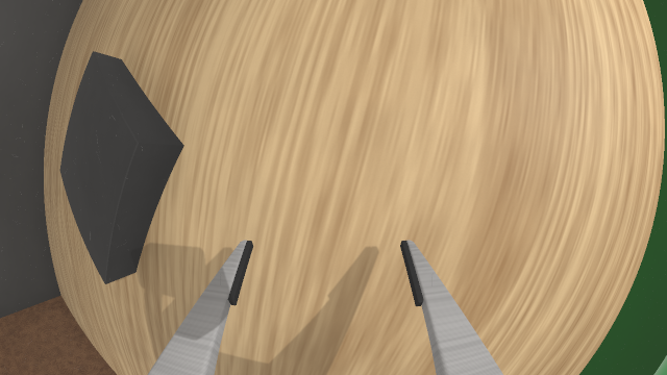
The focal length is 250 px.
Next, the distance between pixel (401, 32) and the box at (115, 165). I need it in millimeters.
203 mm

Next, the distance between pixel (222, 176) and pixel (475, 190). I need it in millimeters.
150 mm

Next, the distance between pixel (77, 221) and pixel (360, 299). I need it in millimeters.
288 mm

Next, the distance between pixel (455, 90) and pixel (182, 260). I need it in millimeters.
222 mm

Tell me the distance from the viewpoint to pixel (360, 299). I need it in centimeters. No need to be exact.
13 cm

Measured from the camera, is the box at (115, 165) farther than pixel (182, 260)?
no

